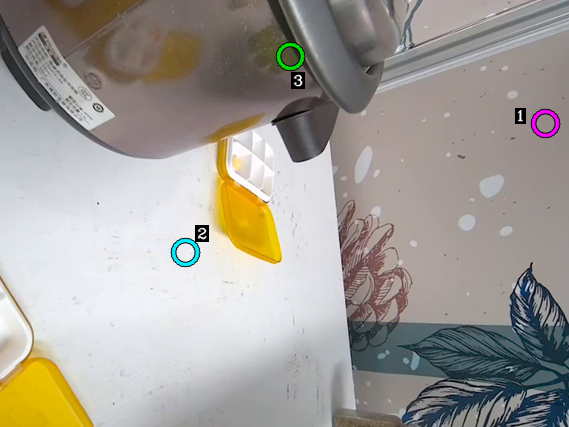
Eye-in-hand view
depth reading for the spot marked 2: 32.0 cm
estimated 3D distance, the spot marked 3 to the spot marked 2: 20.4 cm
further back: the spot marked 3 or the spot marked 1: The spot marked 1
